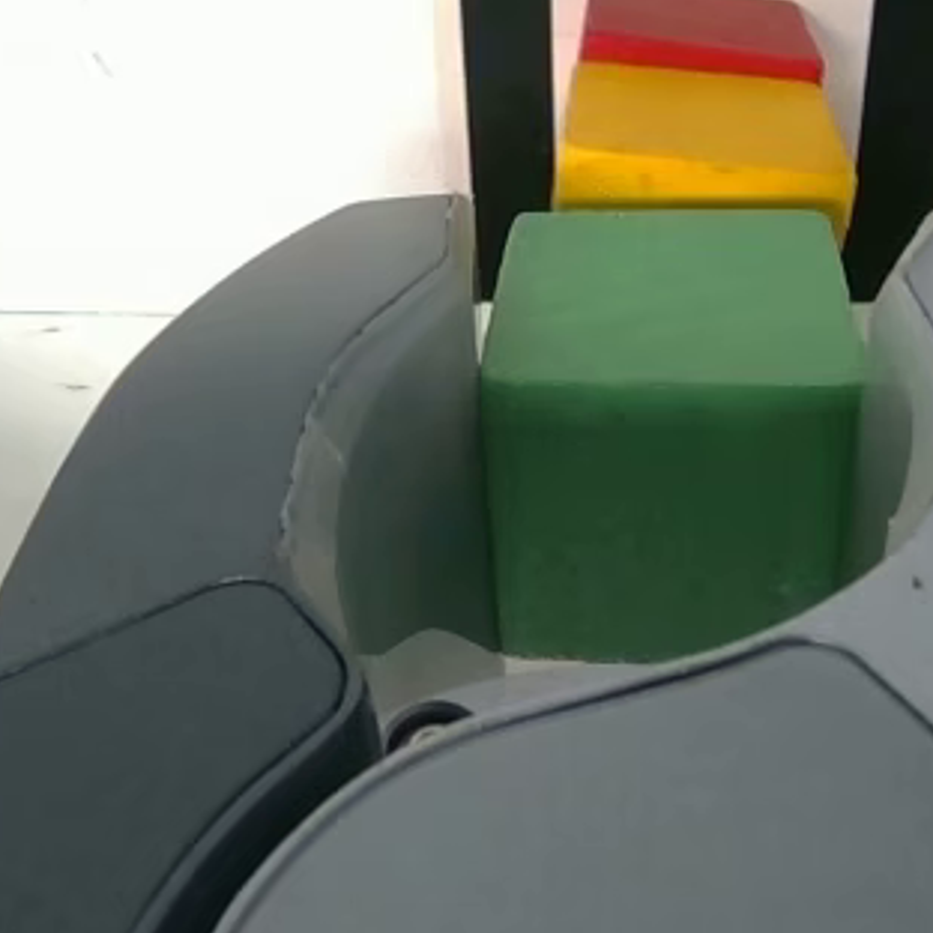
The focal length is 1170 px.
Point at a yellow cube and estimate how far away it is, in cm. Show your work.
Pixel: (650, 136)
Edge pixels: (563, 132), (849, 162)
Size in the image = sqrt((849 - 563)**2 + (162 - 132)**2) = 288 px
Real size ~ 4.0 cm
Depth = focal length * real size / size in the image = 1170 * 4.0 / 288 = 16.2 cm
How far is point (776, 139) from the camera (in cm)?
16.7
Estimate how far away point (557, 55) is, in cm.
23.4
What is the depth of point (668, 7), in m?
0.21
